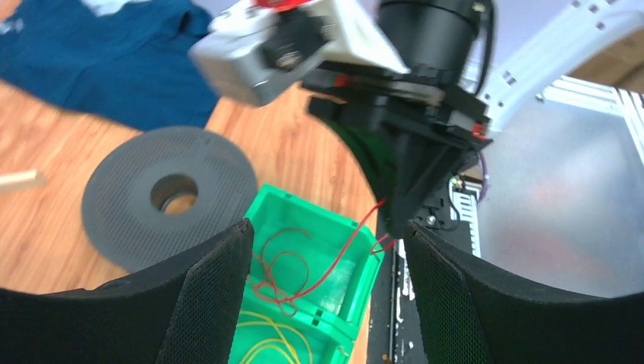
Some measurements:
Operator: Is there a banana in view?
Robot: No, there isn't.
Operator: Could you estimate how much farther the spot at (112, 143) is from the camera than the spot at (519, 339) (cm)? Number only.
Robot: 42.4
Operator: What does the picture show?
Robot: A black gripper reaches toward a green divided tray of red and yellow cables on a wooden surface, with a dark grey disc-shaped roll, blue cloth and another robotic device nearby.
Operator: Estimate the distance from the camera to the bin at (277, 205). (in cm) Number only.
Robot: 42.5
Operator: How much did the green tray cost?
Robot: The photo can't show what the tray cost.
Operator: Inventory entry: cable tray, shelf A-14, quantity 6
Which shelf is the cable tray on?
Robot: Shelf A-14
